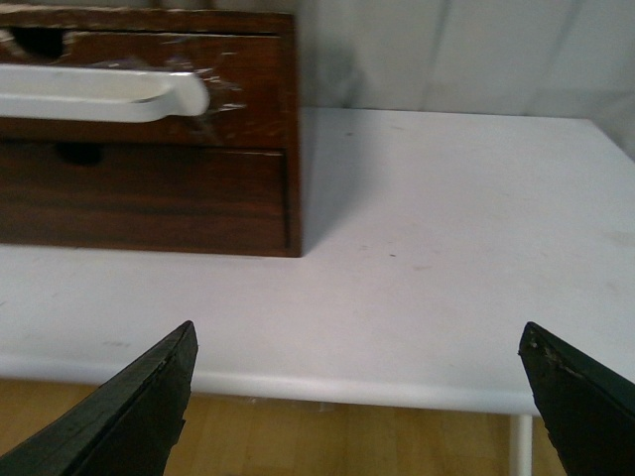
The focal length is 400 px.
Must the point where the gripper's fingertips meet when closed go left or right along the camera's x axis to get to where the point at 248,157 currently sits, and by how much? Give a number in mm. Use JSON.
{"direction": "left", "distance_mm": 60}

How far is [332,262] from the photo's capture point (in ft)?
1.236

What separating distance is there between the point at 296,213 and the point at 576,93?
0.507 meters

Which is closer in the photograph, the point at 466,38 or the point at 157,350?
the point at 157,350

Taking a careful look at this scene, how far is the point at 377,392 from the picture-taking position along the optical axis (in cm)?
28.1

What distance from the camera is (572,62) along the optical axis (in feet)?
1.785

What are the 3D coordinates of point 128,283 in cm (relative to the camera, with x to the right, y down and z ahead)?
(-16.9, 3.6, 35.1)

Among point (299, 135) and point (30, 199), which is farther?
point (30, 199)

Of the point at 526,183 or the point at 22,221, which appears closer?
the point at 22,221

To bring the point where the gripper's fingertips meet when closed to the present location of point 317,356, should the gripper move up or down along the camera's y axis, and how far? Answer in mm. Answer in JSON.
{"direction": "down", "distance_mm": 64}

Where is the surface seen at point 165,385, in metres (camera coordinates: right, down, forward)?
(-0.032, 0.030, 0.082)

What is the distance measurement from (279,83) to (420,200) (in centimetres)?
24.5

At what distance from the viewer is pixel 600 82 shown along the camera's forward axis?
0.563 meters

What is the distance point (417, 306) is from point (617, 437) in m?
0.270

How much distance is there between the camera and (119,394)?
0.072 metres

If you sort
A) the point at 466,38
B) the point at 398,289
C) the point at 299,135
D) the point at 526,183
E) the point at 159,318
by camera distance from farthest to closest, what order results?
1. the point at 466,38
2. the point at 526,183
3. the point at 398,289
4. the point at 159,318
5. the point at 299,135

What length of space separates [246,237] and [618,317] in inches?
12.98

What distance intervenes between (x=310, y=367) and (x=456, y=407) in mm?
109

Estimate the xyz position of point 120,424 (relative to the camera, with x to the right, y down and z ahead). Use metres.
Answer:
(-0.035, 0.032, 0.069)

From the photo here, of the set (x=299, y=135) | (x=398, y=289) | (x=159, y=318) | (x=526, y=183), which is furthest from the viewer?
(x=526, y=183)

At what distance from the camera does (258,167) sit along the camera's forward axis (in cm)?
30.4

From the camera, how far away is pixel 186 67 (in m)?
0.260

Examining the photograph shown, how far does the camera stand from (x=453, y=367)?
0.297 meters

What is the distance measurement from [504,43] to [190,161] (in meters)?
0.467

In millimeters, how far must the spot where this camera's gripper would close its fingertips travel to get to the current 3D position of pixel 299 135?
215

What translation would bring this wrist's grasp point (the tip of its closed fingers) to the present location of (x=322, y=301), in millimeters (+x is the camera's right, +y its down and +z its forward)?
(-3, 28, 240)

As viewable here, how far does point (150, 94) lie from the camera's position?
265 mm
